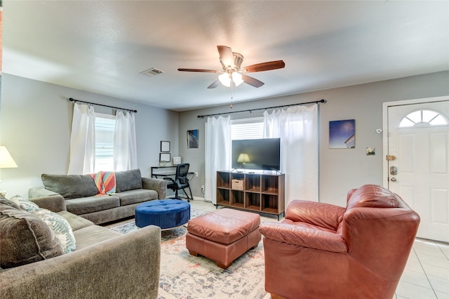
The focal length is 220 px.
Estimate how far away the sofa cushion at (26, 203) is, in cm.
193.7
